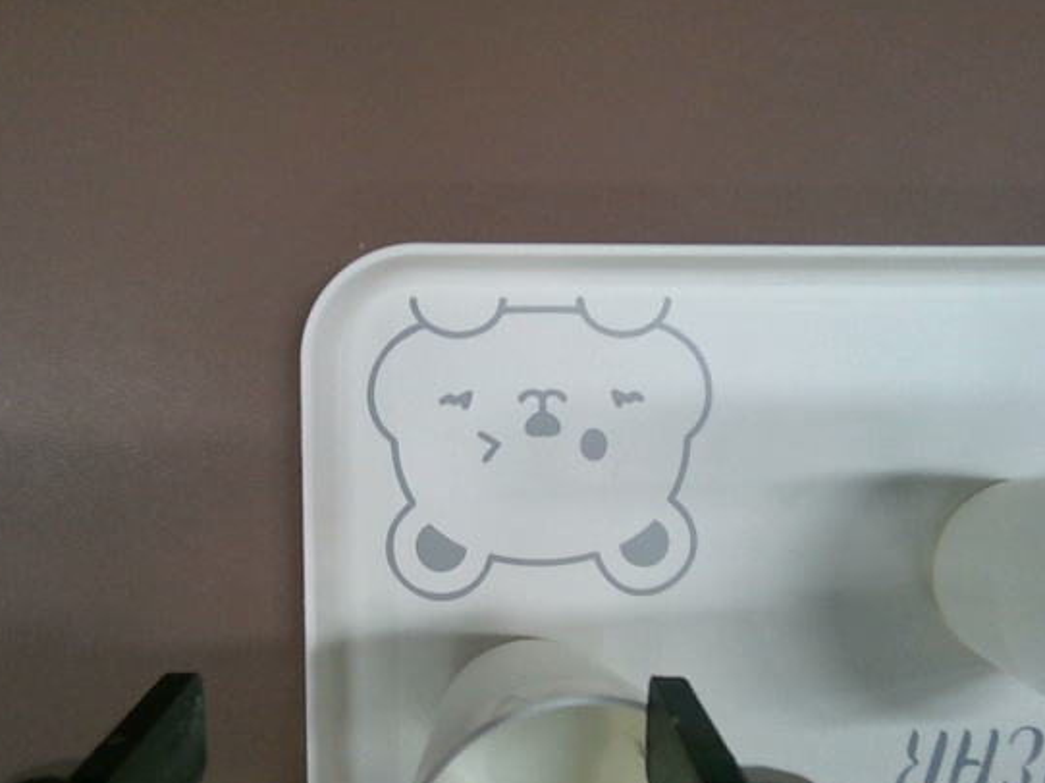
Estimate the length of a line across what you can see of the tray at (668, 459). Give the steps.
True size ≈ 19.2 cm
Opposite edges: (305, 567), (928, 567)
Apparent size = 928 - 305 = 623 px
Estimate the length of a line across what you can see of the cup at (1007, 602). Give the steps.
True size ≈ 5.3 cm
Opposite edges: (1007, 483), (1007, 670)
Apparent size = 670 - 483 = 187 px
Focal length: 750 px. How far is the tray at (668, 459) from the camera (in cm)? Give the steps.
Distance = focal length * true size / apparent size = 750 * 19.2 / 623 = 23.1 cm
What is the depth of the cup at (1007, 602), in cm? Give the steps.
Distance = focal length * true size / apparent size = 750 * 5.3 / 187 = 21.3 cm
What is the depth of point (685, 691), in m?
0.14
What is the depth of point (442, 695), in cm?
22.4
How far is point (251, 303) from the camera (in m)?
0.23
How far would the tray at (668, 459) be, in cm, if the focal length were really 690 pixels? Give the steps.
Distance = focal length * true size / apparent size = 690 * 19.2 / 623 = 21.3 cm
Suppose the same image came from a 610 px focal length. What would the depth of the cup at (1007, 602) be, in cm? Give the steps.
Distance = focal length * true size / apparent size = 610 * 5.3 / 187 = 17.3 cm
